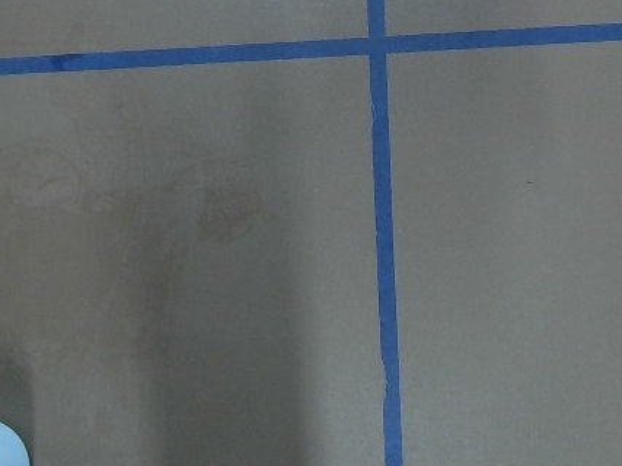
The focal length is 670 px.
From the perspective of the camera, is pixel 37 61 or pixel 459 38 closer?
pixel 459 38

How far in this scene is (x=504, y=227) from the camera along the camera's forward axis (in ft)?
1.248

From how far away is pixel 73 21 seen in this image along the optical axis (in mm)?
403

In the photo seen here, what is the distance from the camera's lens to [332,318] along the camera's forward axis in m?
0.392

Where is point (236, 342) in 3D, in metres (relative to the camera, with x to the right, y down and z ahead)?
(-0.043, 0.064, 0.398)

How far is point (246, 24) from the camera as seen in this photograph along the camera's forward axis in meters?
0.393

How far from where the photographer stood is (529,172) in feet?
1.241

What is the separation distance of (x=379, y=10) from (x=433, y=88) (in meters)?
0.055

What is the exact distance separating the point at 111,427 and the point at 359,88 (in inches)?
9.67

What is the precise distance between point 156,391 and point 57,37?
0.714 feet

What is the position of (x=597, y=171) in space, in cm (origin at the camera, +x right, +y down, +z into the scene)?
(16.4, -3.5, 37.4)

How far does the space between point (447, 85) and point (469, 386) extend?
0.174 metres

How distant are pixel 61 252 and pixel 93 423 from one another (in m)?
0.102

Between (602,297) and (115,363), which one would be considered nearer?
(602,297)

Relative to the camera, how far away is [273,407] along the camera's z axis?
0.396 meters

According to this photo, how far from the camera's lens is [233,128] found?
39.5 cm

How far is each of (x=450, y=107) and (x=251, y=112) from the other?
0.116 meters

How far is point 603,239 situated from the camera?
0.375 meters

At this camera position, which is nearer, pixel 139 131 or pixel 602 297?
pixel 602 297

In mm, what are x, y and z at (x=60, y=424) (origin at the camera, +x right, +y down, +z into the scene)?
(-147, 112, 409)

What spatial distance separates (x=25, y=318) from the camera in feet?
1.345
